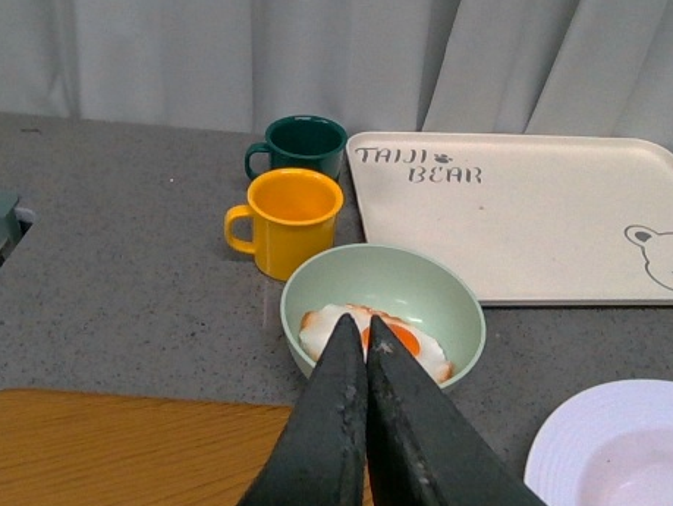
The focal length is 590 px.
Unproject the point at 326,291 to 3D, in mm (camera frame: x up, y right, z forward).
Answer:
(-28, -8, 433)

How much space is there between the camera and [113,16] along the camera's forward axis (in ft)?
1.967

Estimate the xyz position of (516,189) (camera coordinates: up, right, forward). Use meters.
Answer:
(0.066, 0.187, 0.620)

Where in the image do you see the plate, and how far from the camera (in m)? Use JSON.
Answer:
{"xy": [607, 453], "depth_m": 0.365}

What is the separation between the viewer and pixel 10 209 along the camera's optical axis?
0.531 m

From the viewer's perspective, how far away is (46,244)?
0.498 m

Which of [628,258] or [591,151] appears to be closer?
[628,258]

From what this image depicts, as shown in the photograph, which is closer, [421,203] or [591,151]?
[421,203]

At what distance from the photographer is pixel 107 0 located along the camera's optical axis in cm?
58.9

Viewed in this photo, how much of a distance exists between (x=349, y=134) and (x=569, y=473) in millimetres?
443

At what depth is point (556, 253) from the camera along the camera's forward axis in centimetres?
54.4

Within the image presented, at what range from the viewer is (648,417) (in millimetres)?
381

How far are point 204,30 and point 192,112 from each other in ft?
0.329

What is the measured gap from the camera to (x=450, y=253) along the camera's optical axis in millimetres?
531

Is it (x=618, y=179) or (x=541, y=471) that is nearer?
(x=541, y=471)

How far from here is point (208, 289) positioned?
0.470 meters

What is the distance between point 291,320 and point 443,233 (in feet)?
0.696

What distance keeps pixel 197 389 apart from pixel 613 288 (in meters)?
0.355
